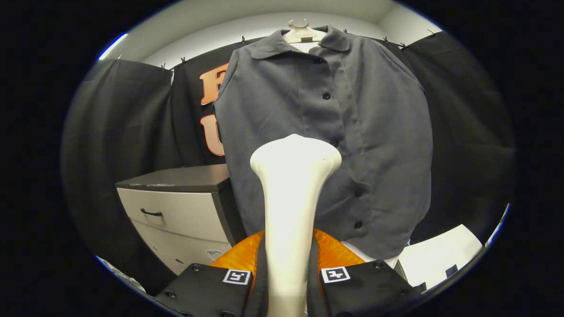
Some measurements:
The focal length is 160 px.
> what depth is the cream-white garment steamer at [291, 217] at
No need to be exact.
About 0.11 m.
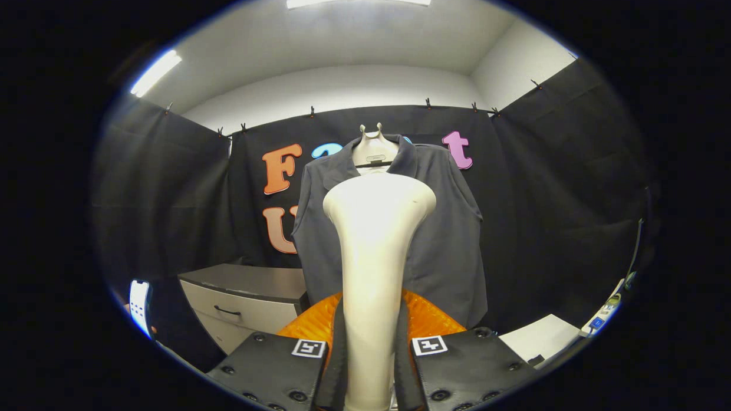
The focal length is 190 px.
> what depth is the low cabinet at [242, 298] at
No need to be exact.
About 0.40 m.
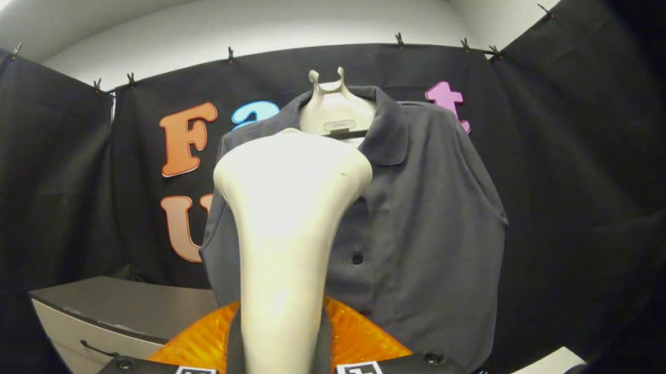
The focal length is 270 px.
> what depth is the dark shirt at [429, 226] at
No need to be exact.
About 0.35 m.
